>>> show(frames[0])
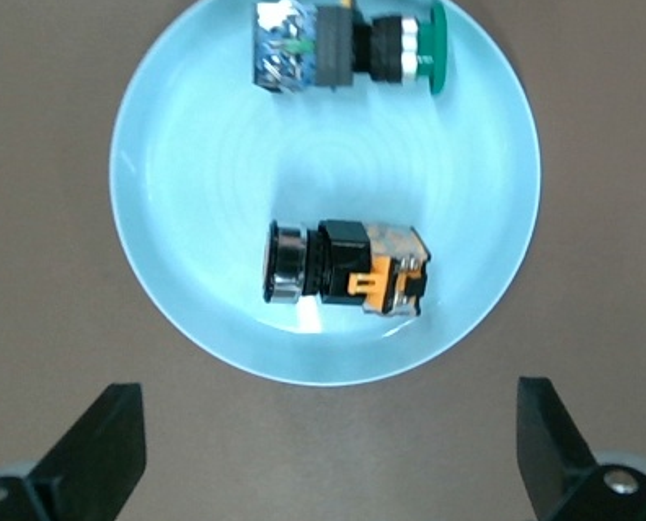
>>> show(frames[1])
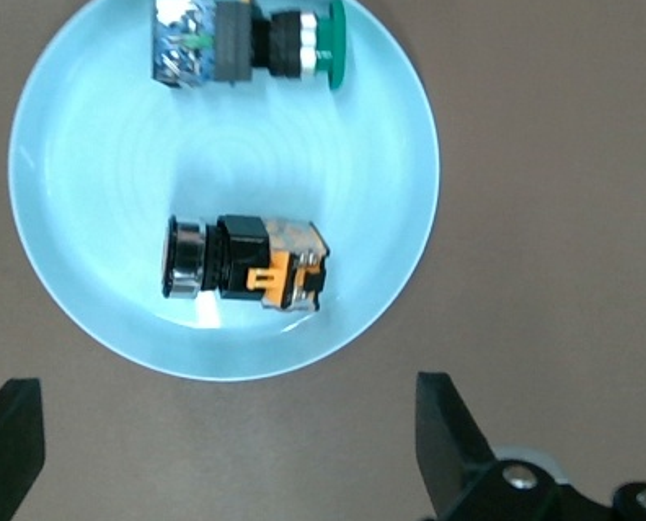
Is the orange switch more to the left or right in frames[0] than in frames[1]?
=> Right
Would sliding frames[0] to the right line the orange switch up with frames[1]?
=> No
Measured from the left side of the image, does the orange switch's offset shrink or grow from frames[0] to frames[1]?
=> Shrink
